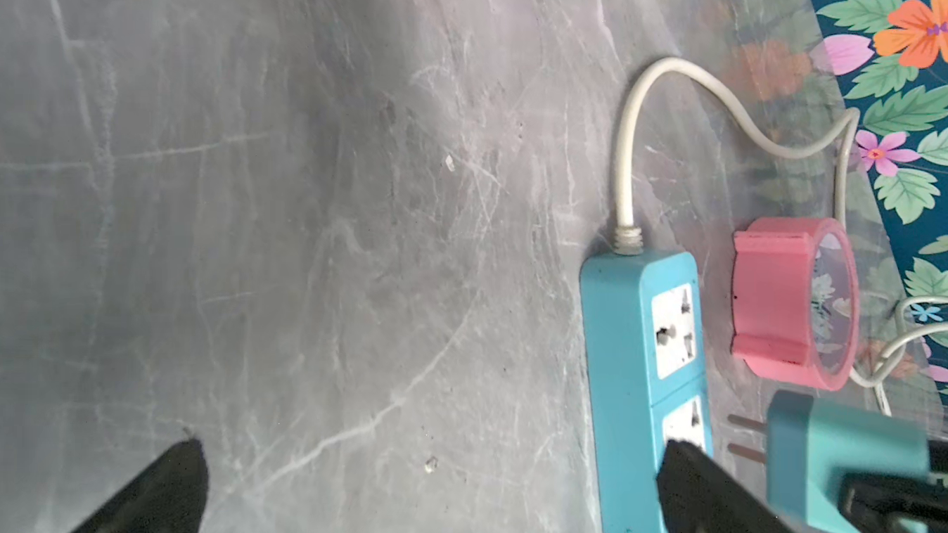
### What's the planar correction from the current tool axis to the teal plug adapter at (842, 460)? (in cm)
right: 15.1 centimeters / down: 7.4 centimeters

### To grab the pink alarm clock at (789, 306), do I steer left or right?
right

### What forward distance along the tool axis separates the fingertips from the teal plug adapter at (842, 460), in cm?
5.4 centimeters

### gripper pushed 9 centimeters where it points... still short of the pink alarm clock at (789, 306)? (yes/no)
yes

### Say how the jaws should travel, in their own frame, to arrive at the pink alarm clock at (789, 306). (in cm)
right: 21.1 centimeters / down: 9.5 centimeters / forward: 16.4 centimeters

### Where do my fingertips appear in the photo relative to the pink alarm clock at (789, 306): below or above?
below

